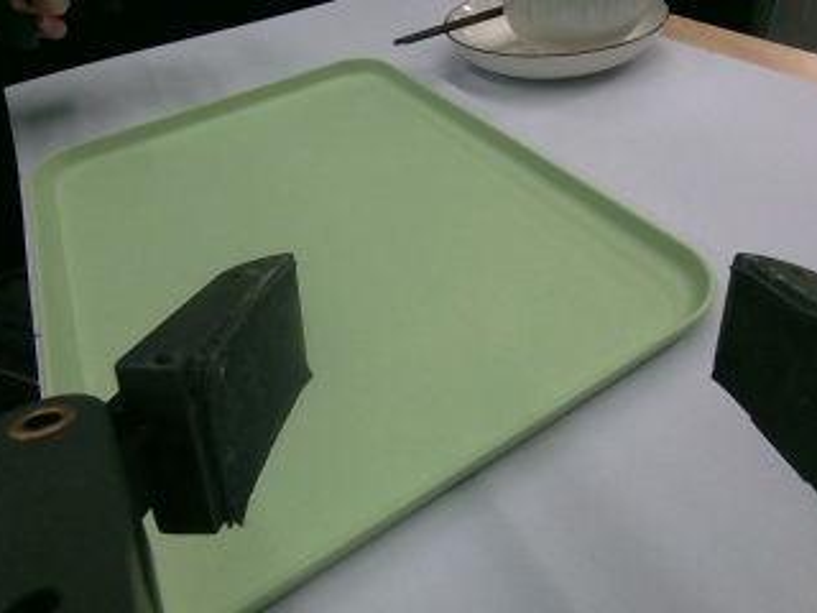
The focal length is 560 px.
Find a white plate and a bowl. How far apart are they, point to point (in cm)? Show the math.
White plate: at (575, 65), depth ≈ 39.8 cm
Bowl: at (562, 26), depth ≈ 41.1 cm
Difference in the image plane ≈ 3.5 cm
Depth difference = 41.1 − 39.8 = 1.3 cm
Total distance = √(difference in the image plane² + depth difference²) = √(3.5² + 1.3²) = 3.7 cm
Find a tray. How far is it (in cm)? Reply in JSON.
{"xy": [496, 289], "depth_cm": 26.2}
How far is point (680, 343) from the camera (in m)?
0.233
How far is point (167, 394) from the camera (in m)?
0.070
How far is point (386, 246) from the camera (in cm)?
29.3
